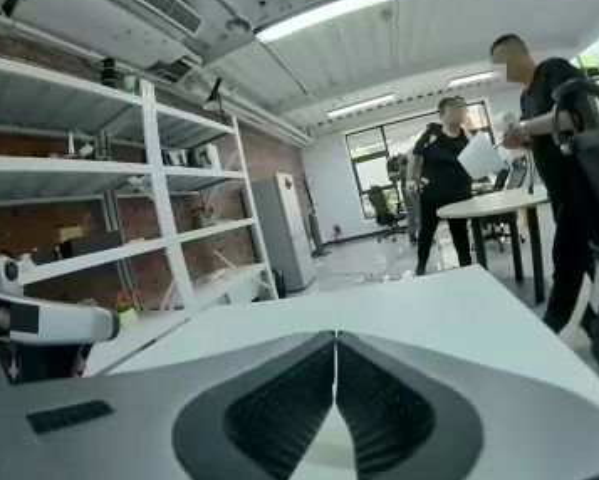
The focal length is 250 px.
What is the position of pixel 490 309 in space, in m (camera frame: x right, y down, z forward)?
(0.313, 0.125, 0.349)

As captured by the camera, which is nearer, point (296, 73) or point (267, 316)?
point (267, 316)

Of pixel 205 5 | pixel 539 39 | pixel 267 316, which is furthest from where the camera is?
pixel 539 39

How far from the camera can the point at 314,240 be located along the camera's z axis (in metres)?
5.026

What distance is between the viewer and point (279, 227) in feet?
10.451

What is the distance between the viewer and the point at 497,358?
248 millimetres

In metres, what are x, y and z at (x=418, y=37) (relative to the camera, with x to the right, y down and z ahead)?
(1.483, -2.612, 2.443)

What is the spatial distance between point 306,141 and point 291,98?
1209 mm

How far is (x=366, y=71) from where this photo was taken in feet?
10.755

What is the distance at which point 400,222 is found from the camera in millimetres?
4939

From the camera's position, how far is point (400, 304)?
49.2cm

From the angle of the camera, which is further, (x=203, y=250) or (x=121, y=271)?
(x=203, y=250)

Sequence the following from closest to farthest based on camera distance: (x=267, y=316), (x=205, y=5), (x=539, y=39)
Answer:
(x=267, y=316)
(x=205, y=5)
(x=539, y=39)

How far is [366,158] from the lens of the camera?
15.916 ft

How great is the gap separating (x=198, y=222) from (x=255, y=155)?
2.175 meters

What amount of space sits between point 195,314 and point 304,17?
89.86 inches

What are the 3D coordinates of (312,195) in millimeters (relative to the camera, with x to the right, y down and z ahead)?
(275, -938, 5295)

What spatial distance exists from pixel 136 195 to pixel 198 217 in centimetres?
55.3

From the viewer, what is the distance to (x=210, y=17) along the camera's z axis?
180.8cm

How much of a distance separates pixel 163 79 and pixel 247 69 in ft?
3.817

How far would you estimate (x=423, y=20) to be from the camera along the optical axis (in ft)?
6.879

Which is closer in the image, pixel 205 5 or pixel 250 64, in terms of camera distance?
pixel 205 5

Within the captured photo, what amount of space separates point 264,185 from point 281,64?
1.598m
